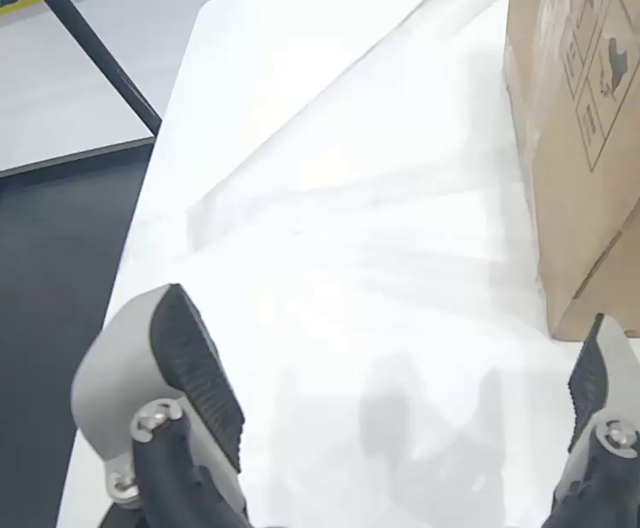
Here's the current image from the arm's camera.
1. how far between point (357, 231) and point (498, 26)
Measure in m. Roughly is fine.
Straight line: 0.23 m.
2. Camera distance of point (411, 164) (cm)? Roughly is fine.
Estimated at 29 cm.
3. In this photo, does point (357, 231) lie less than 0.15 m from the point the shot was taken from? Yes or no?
no
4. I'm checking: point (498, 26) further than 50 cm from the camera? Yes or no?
no
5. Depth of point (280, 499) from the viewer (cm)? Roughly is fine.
I'd say 21 cm.
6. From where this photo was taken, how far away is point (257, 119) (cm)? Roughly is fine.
About 36 cm from the camera.
